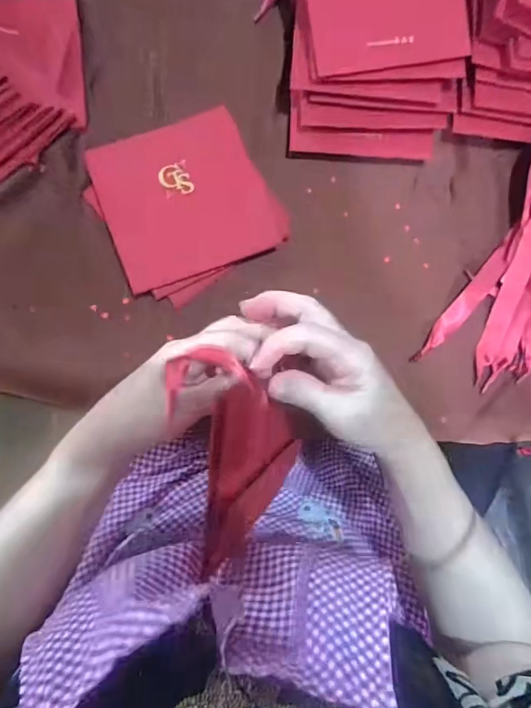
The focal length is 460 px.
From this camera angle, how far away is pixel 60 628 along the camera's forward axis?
0.270 metres

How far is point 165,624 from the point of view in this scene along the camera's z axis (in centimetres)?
22.9

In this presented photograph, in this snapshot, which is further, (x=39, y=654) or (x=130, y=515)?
(x=130, y=515)

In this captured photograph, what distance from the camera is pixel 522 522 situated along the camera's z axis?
2.819 ft

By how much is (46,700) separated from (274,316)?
24.0 centimetres

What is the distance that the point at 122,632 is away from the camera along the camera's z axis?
0.748ft

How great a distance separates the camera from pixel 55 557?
321mm

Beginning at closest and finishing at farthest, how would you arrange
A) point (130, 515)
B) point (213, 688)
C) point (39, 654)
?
point (213, 688)
point (39, 654)
point (130, 515)

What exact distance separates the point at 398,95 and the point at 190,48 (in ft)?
0.715

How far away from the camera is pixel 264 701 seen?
0.228m

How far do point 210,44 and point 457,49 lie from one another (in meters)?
0.243

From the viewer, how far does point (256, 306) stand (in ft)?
1.070

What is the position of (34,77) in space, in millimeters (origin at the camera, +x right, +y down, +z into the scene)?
(-207, -250, 444)

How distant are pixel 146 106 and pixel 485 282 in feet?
1.234

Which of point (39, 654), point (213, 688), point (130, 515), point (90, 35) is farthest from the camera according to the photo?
point (90, 35)

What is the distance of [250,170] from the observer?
44.2 cm

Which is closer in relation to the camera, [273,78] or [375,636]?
[375,636]

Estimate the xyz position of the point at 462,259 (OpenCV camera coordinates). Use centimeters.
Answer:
(19.7, -9.4, 44.9)

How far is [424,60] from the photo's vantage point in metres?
0.419

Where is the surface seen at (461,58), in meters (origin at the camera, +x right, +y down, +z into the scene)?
(0.181, -0.270, 0.419)

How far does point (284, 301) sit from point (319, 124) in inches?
8.65

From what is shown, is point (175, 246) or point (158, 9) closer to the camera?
point (175, 246)

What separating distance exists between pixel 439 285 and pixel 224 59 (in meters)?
0.318
